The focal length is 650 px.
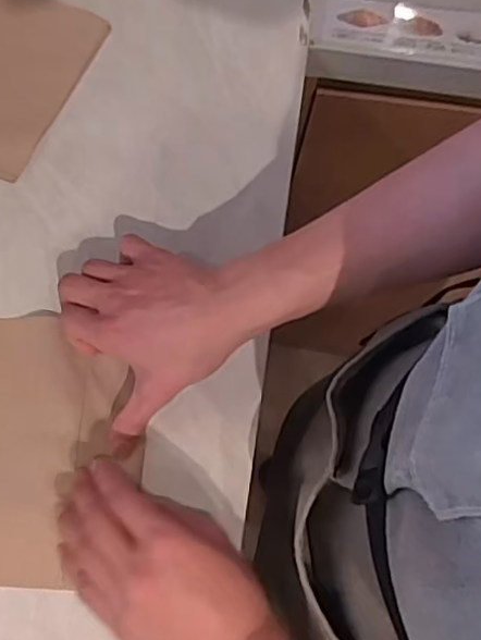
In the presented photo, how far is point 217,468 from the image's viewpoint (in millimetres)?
490

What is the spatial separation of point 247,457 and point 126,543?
0.136 meters

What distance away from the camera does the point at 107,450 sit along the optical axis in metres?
0.479

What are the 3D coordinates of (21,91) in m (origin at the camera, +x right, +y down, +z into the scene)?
(-0.207, -0.215, 0.601)

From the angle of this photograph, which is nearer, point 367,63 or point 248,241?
point 248,241

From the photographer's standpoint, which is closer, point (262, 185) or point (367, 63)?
point (262, 185)

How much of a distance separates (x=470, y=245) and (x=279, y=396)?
1.069 meters

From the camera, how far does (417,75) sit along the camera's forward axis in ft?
2.191

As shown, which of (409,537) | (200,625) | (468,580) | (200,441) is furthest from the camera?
(200,441)

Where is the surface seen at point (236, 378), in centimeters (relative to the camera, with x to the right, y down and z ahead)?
(-0.4, 4.4, 49.9)

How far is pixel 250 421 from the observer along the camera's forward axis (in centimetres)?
49.8

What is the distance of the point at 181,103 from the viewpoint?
2.013 ft

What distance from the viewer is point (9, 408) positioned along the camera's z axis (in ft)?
1.596

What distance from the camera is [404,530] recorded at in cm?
32.5

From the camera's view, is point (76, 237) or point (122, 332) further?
point (76, 237)

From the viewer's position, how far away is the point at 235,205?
1.899ft

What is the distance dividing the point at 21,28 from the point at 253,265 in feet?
1.236

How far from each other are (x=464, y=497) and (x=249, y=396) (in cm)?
23.1

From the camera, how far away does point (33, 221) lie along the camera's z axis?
550 mm

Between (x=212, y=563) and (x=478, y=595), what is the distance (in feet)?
0.526

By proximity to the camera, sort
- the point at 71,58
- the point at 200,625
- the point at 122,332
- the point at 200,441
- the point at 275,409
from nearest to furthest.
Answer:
1. the point at 200,625
2. the point at 122,332
3. the point at 200,441
4. the point at 71,58
5. the point at 275,409

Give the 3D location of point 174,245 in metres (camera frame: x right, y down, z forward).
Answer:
(-0.057, -0.064, 0.559)

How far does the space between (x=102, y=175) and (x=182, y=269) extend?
0.540 ft
